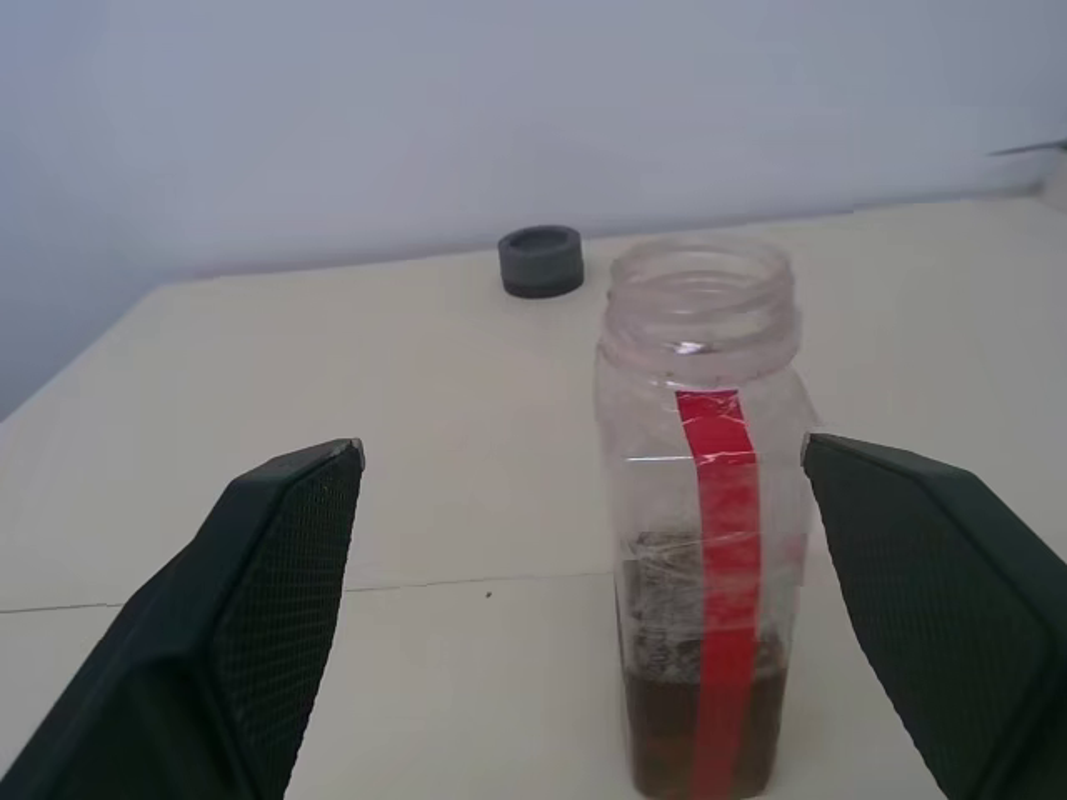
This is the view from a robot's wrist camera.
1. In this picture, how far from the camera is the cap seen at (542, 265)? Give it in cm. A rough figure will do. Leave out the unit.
50
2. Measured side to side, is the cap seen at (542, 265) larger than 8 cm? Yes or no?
no
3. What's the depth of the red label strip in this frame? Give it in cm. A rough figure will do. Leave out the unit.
16
